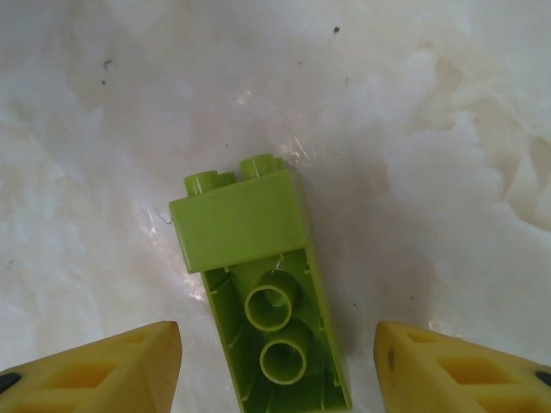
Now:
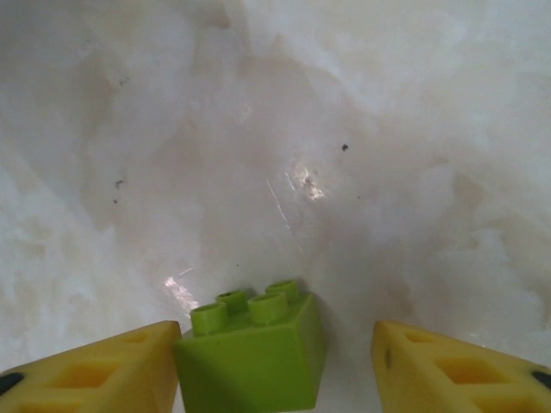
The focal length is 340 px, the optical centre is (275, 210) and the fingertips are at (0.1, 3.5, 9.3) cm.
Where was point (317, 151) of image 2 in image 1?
[309, 34]
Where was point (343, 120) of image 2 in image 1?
[336, 2]
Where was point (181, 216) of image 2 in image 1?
[172, 97]
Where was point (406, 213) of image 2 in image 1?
[391, 94]
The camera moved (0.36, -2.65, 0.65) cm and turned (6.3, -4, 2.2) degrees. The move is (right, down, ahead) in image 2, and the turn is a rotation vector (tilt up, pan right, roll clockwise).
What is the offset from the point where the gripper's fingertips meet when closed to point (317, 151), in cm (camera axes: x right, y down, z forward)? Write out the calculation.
Match in image 1: (309, 34)
Lens distortion: small
Without the rotation = (309, 34) rotated by (-6.3, 4, -2.2) degrees = (325, 76)
Shift in y = 76 - 151 = -75 px
Pixels from centre = 76 - 210 = -134 px
Depth = (focal length · move down - pixels from centre · move ahead) / shift = (340 · (-2.65) - (-134) · 0.65) / (-75) = (-901 - (-87.1)) / (-75) = -813.9 / (-75) = 10.9 cm
Right of the camera = (x - centre x) · depth / focal length = (317 - 275) · 10.9 / 340 = 1.3 cm
Down from the camera = (y - centre y) · depth / focal length = (151 - 210) · 10.9 / 340 = -1.9 cm
Offset = (right, down, depth) - fingertips = (1.3, -1.9, 10.9) - (0.1, 3.5, 9.3) = (1.2, -5.4, 1.6) cm
Between the fingers? no
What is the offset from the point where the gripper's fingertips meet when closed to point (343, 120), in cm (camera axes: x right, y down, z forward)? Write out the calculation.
Match in image 1: (336, 2)
Lens distortion: small
Without the rotation = (336, 2) rotated by (-6.3, 4, -2.2) degrees = (349, 45)
Shift in y = 45 - 120 = -75 px
Pixels from centre = 45 - 210 = -165 px
Depth = (focal length · move down - pixels from centre · move ahead) / shift = (340 · (-2.65) - (-165) · 0.65) / (-75) = (-901 - (-107.25)) / (-75) = -793.75 / (-75) = 10.6 cm
Right of the camera = (x - centre x) · depth / focal length = (343 - 275) · 10.6 / 340 = 2.1 cm
Down from the camera = (y - centre y) · depth / focal length = (120 - 210) · 10.6 / 340 = -2.8 cm
Offset = (right, down, depth) - fingertips = (2.1, -2.8, 10.6) - (0.1, 3.5, 9.3) = (2.0, -6.3, 1.3) cm
Between the fingers? no
